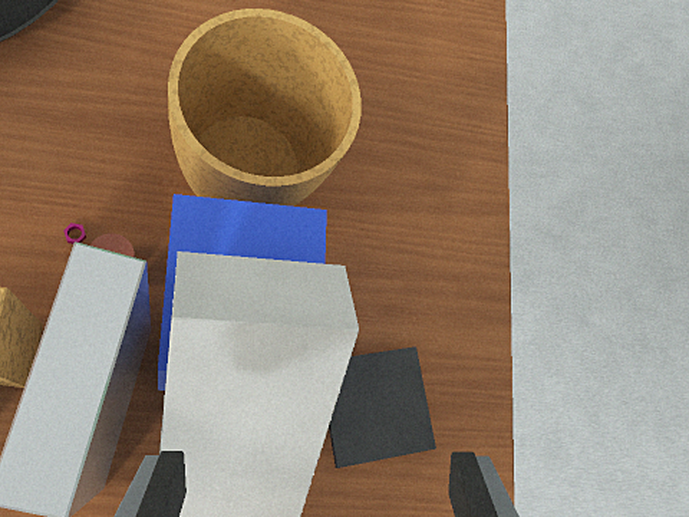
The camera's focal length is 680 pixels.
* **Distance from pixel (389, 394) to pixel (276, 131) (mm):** 161mm
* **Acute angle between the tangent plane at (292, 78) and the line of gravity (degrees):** 6 degrees
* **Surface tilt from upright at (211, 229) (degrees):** 90 degrees
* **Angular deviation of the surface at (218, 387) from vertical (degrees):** 37 degrees
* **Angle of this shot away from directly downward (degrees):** 21 degrees
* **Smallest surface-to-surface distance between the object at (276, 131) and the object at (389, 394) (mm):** 81mm
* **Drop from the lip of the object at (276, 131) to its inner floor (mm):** 83mm
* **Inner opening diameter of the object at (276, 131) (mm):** 79mm
